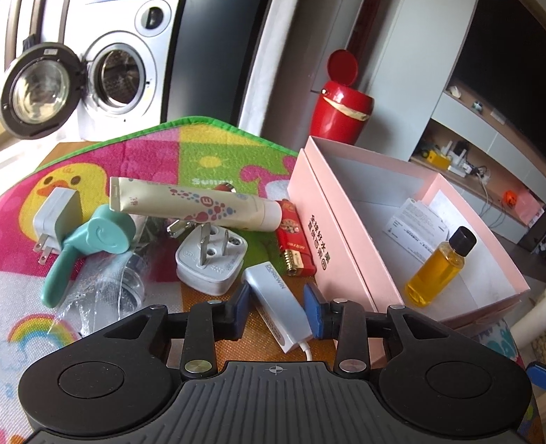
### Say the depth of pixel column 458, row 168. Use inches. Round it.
68 in, roughly.

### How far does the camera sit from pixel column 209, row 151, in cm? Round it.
Approximately 31 cm.

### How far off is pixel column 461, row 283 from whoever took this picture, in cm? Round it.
Roughly 24 cm.

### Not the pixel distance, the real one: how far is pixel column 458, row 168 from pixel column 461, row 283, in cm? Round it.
It's about 204 cm.

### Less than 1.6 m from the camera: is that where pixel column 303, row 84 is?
yes

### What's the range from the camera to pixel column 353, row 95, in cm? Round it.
Close to 99 cm.

